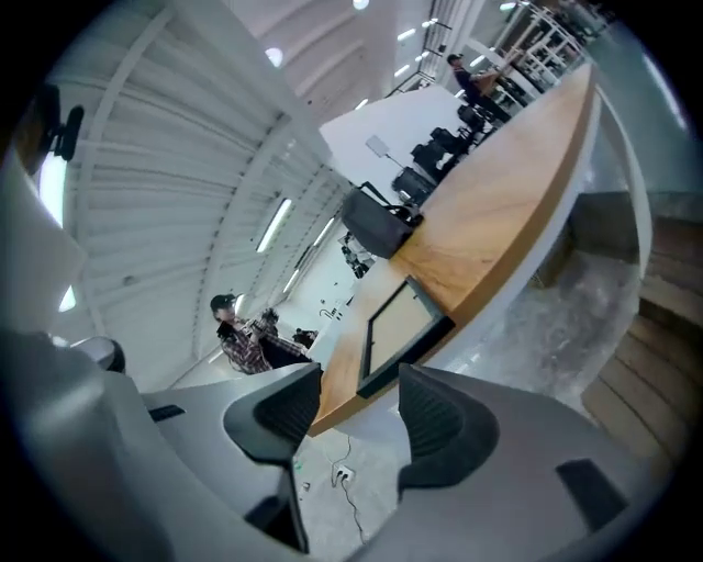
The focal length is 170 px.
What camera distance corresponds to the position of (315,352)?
3.171 meters

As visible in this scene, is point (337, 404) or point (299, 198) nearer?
point (337, 404)

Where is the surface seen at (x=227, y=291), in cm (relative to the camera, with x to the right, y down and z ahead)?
(-292.7, 18.1, 320.5)

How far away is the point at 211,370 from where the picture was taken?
3.140 meters

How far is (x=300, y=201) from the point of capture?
3605mm

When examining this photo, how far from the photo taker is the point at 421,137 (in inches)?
105.23

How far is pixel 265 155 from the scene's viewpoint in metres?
1.757

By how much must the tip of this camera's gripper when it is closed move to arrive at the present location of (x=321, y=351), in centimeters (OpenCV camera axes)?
(-70.1, 130.4, 300.3)

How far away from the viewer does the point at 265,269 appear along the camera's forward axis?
4.213 meters

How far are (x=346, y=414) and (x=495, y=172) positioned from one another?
0.473 metres

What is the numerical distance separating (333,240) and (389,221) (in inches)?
175.64

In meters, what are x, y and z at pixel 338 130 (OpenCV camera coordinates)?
(-0.375, -3.174, 2.690)

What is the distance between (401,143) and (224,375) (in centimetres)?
686.0

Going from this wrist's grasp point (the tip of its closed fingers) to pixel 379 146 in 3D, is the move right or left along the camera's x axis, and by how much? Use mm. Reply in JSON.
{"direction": "right", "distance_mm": 404}

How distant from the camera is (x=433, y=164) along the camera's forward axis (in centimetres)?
267.0

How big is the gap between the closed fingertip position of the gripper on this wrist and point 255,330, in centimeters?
124.3

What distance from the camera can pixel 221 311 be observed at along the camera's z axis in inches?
42.14

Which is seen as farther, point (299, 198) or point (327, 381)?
point (299, 198)

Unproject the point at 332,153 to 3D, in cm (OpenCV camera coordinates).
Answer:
(-50.5, -266.3, 285.2)

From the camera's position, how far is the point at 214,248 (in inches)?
85.72

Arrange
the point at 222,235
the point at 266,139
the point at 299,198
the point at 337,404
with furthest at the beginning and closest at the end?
the point at 299,198
the point at 222,235
the point at 266,139
the point at 337,404

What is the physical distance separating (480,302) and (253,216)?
3427 millimetres

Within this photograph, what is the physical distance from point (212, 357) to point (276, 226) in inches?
151.58

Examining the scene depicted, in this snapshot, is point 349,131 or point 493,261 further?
point 349,131

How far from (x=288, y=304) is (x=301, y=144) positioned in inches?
180.52

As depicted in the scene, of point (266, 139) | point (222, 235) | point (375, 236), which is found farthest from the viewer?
point (222, 235)

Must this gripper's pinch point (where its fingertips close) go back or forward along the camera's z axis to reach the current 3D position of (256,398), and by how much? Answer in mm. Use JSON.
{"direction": "back", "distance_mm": 56}
